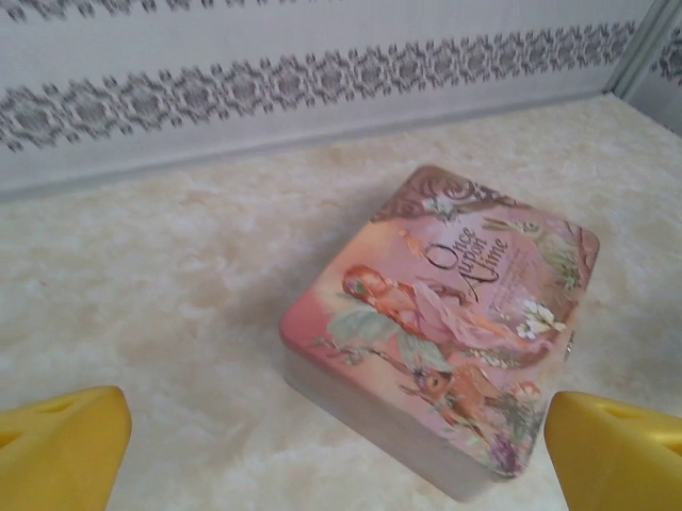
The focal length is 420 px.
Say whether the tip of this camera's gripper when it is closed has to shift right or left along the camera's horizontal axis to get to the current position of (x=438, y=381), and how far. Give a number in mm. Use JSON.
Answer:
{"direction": "right", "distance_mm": 67}

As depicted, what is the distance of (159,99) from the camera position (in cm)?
49.9

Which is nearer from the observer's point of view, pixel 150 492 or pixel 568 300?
pixel 150 492

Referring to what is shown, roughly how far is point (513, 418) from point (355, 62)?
48.3 cm

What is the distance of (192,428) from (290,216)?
0.250m

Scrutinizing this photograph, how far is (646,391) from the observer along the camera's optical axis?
36.8 cm

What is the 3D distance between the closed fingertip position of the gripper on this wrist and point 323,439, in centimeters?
25.5

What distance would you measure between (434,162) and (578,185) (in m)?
0.195

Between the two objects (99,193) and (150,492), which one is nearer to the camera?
(150,492)

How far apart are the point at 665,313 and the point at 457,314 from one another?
27.8 centimetres

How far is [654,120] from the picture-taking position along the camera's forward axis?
745 millimetres

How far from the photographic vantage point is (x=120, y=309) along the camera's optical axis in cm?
39.1

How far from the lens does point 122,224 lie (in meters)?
0.462

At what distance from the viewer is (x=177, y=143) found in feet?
1.792

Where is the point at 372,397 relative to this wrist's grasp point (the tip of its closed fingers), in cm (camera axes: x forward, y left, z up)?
(17.2, -2.4, -5.4)

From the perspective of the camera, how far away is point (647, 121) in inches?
27.00

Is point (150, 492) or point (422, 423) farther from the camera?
point (150, 492)

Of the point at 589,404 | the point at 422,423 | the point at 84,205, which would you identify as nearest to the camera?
the point at 589,404

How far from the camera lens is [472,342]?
0.964 ft

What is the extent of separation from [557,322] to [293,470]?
0.225m

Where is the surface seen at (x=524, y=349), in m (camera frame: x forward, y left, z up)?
(0.293, -0.134, -0.064)

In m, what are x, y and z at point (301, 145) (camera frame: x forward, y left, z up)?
(0.580, 0.046, 0.157)

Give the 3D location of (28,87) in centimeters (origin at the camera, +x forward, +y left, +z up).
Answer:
(44.0, 32.4, 18.2)

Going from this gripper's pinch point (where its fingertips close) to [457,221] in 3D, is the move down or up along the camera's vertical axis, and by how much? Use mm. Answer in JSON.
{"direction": "up", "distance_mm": 67}

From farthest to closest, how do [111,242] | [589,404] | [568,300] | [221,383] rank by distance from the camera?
[111,242], [221,383], [568,300], [589,404]

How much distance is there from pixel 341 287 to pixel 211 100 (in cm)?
34.4

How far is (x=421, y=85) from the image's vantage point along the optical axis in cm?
63.0
